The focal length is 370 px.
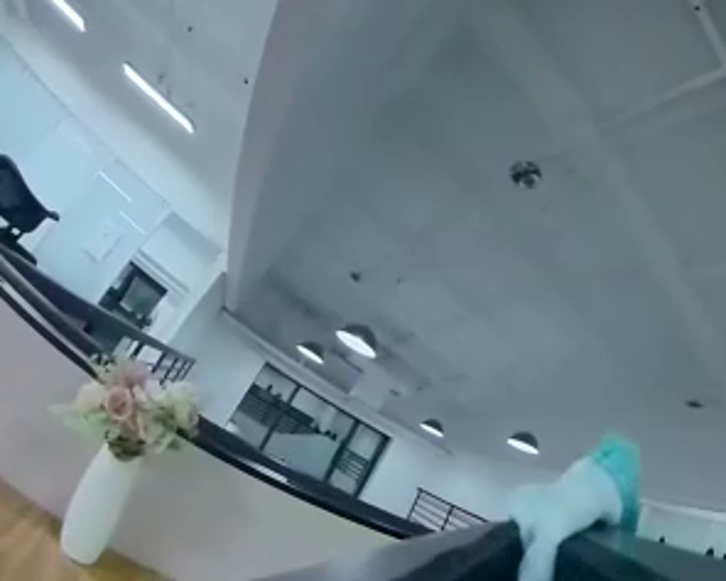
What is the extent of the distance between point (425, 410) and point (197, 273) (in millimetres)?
4677

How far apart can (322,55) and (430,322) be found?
4.367 metres

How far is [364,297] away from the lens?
234.28 inches

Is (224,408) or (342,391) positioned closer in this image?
(224,408)

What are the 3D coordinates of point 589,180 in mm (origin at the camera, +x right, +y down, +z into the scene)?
(1684, -935, 2479)

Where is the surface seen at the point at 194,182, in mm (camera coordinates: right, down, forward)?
(-2236, -1391, 5090)

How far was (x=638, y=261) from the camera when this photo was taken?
2.611 metres

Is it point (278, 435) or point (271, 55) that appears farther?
point (278, 435)

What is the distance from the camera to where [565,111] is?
7.441 feet

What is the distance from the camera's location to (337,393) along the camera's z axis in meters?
7.274

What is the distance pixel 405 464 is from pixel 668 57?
24.241ft

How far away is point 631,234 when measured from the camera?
2.507 meters

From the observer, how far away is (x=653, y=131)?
6.140ft

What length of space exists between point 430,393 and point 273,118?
5.989m

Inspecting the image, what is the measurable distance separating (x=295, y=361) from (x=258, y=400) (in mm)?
976

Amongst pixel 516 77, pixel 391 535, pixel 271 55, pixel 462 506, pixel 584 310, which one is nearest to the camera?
pixel 391 535

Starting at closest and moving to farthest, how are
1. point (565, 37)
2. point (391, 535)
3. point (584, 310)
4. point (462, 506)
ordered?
point (391, 535) → point (565, 37) → point (584, 310) → point (462, 506)

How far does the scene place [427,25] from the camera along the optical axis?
7.484ft

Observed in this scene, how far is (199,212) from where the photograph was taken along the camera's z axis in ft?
17.287

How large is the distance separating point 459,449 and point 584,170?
6234 millimetres

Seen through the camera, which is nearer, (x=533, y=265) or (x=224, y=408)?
(x=533, y=265)

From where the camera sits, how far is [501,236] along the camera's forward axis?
11.597ft

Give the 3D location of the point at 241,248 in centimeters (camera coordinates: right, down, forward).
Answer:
(-119.3, -40.9, 388.2)
